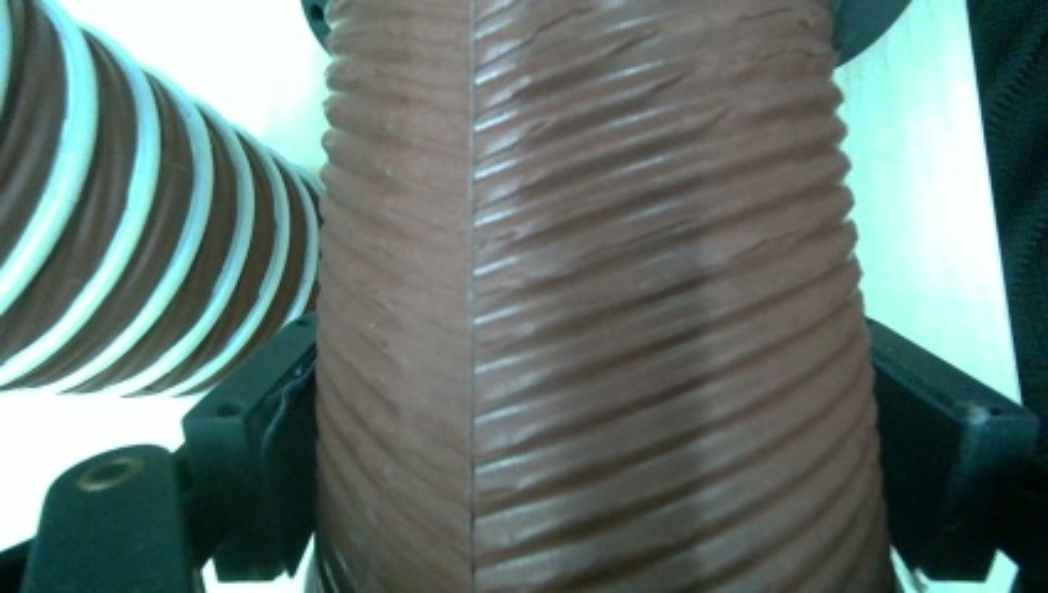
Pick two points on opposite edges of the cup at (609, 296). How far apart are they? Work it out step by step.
Physical size ≈ 6.5 cm
Opposite edges: (320, 296), (858, 296)
Size in the image = 858 − 320 = 538 px
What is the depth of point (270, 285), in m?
0.148
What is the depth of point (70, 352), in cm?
11.1
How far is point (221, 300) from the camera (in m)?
0.133
